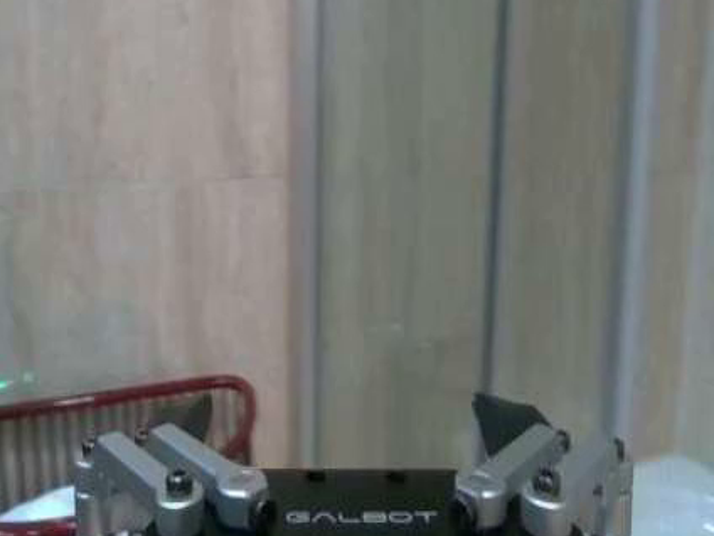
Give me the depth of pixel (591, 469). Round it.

I'd say 15 cm.

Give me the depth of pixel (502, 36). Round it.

I'd say 42 cm.

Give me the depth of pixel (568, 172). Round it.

I'd say 95 cm.

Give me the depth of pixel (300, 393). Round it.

I'd say 76 cm.

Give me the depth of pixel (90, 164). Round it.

I'd say 64 cm.

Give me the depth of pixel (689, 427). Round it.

I'd say 115 cm.

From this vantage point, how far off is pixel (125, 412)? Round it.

That's 69 cm.

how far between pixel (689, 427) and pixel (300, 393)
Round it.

Approximately 84 cm.

